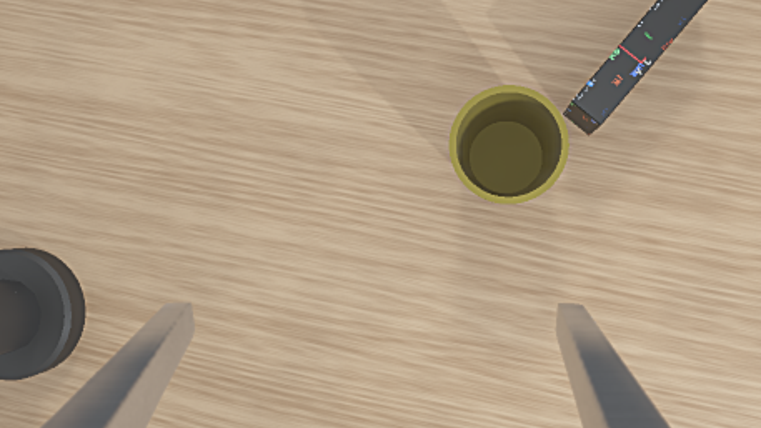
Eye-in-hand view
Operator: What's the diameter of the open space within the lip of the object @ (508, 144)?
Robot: About 5.7 centimeters
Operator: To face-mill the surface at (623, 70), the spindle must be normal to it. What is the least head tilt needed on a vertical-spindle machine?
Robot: About 0°
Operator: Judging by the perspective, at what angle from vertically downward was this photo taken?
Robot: About 9°
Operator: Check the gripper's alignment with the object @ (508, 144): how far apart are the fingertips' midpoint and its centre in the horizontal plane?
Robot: About 6.6 centimeters
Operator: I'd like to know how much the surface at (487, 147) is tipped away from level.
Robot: About 0°
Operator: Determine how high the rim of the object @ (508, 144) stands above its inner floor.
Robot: About 8.4 centimeters
